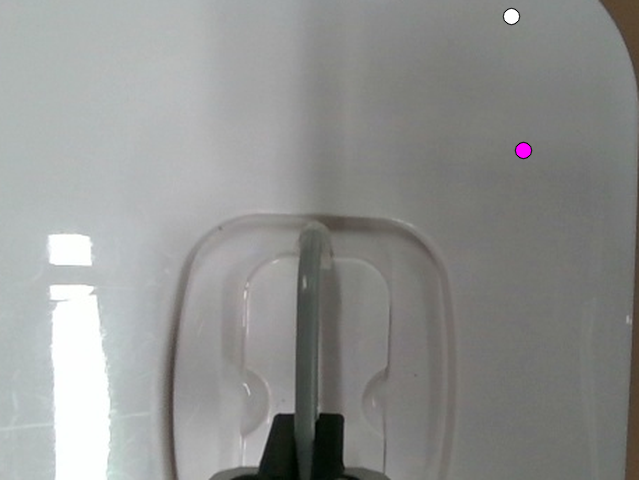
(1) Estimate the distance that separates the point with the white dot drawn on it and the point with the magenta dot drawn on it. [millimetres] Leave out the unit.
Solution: 51
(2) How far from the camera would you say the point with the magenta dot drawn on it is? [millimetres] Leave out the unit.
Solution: 208
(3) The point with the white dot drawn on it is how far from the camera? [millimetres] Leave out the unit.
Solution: 205
